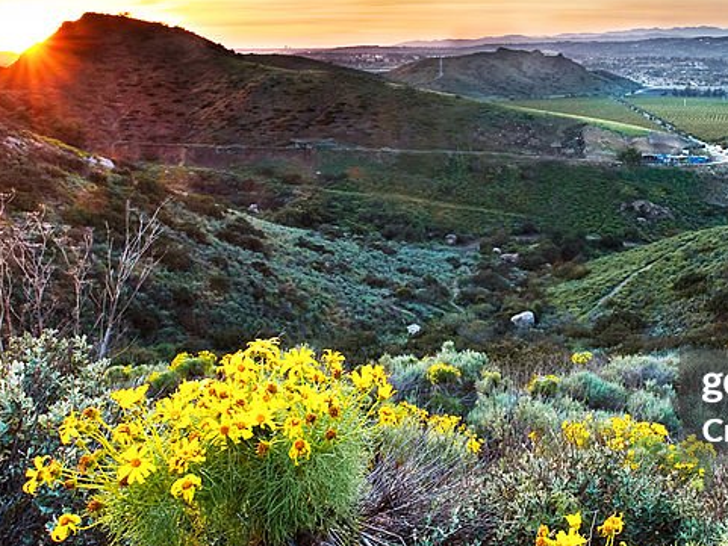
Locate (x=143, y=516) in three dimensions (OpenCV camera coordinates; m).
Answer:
(-0.72, 0.83, 2.81)

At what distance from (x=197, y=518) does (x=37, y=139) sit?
132 ft

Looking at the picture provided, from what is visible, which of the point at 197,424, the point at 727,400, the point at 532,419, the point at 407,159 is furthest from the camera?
the point at 407,159

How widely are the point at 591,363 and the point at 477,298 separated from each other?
23.2 metres

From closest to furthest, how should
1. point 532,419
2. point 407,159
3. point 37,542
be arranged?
point 37,542 < point 532,419 < point 407,159

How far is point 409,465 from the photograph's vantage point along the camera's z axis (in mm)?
3907

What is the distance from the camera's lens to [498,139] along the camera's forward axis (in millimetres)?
77269

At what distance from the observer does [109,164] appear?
41045 mm

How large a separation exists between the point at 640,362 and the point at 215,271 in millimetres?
20990

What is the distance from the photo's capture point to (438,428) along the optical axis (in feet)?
15.8

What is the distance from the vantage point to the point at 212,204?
38226 millimetres

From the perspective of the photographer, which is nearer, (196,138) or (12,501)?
(12,501)

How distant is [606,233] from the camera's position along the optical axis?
53.0 m

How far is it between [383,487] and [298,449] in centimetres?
121

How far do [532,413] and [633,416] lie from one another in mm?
1719

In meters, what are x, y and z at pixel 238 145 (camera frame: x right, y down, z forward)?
(-11.77, -12.70, 77.25)

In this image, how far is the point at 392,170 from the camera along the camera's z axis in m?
68.5

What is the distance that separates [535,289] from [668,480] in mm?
32891

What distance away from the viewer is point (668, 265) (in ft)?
100

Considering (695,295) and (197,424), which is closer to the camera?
(197,424)

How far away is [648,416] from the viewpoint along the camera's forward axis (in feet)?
22.6

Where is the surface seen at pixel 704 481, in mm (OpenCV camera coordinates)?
(2126, 1323, 4364)
